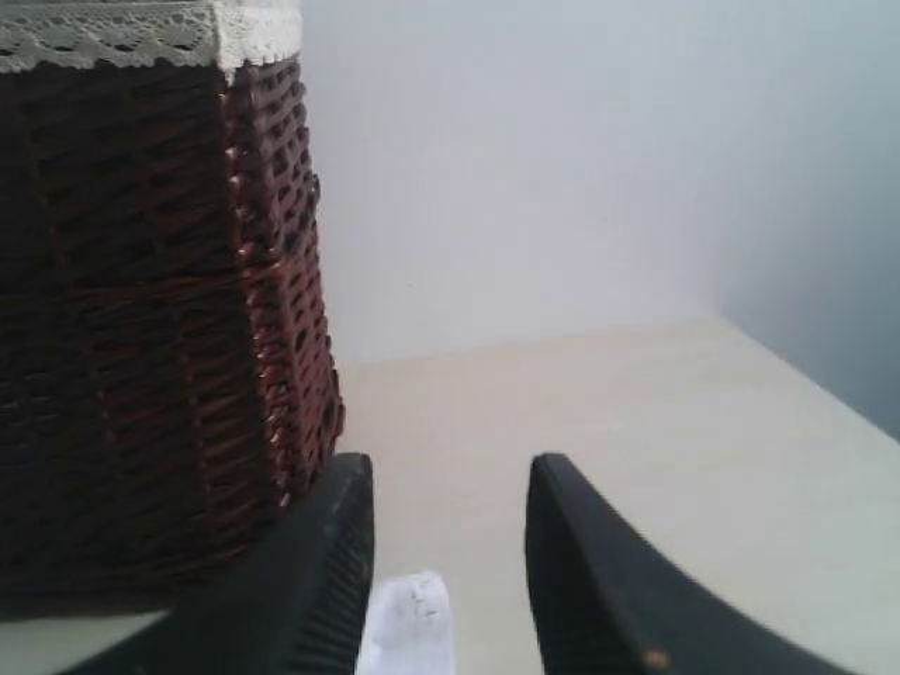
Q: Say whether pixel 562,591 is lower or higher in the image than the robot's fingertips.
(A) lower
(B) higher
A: (A) lower
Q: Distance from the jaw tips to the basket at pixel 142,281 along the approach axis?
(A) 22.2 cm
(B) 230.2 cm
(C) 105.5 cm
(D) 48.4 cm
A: (A) 22.2 cm
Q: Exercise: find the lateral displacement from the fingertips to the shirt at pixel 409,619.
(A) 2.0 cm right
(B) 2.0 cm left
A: (B) 2.0 cm left
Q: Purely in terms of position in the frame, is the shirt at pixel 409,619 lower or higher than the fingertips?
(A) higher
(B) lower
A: (B) lower
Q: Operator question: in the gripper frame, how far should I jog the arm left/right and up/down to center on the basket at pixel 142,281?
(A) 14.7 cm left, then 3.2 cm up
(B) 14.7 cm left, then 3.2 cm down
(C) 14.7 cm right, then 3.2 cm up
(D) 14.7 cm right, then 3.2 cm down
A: (B) 14.7 cm left, then 3.2 cm down
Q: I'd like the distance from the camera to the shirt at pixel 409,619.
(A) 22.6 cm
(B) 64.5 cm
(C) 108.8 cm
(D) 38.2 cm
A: (D) 38.2 cm
